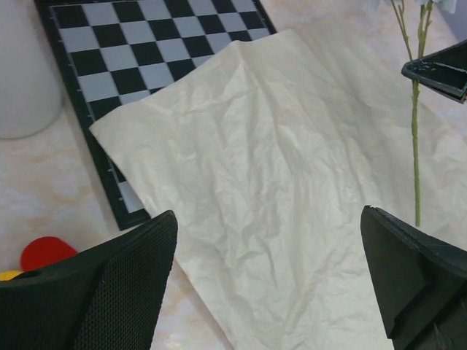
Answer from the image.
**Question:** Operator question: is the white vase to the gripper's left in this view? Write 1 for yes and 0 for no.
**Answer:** 1

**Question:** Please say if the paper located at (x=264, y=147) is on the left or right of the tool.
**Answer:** The answer is left.

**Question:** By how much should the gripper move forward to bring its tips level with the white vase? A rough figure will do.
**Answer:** 16 cm along the approach axis.

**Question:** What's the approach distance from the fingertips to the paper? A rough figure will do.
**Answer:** About 20 cm along the axis.

